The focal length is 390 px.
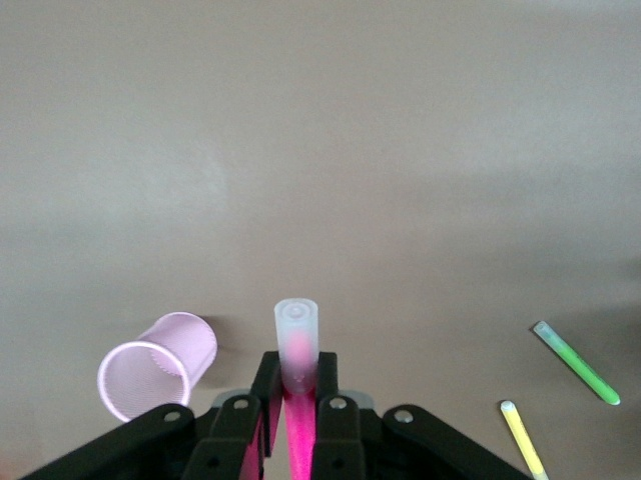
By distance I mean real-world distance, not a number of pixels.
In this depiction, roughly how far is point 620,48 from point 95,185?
58.4 centimetres

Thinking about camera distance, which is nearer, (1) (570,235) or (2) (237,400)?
(2) (237,400)

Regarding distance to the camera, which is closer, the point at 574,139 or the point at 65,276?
the point at 574,139

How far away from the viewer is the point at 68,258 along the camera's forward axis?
0.456m

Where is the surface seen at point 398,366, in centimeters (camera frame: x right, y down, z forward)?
(8.9, 14.6, 46.2)

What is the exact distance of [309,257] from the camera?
445mm

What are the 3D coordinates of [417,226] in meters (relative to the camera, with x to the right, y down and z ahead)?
(0.105, -0.020, 0.435)

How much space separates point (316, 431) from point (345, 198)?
34.4 centimetres

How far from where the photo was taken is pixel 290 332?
0.458ft

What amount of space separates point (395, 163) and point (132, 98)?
0.976ft

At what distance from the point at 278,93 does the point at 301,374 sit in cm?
34.6

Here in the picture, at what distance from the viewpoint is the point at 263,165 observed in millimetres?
431

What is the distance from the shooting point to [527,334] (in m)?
0.450

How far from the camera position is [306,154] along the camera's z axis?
1.401 ft

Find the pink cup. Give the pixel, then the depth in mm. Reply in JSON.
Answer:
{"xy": [150, 370], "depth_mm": 449}

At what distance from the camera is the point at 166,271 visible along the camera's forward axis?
0.454m

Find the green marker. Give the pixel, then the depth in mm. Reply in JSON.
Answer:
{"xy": [579, 362], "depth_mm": 442}

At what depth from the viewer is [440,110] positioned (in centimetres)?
41.4

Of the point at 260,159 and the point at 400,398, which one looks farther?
the point at 400,398
